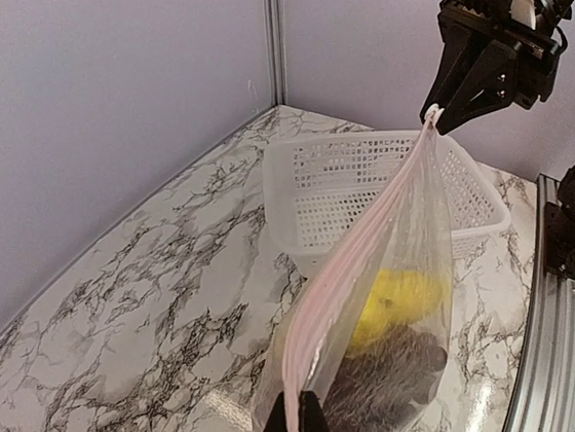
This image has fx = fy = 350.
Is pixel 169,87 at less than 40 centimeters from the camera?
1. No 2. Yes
1
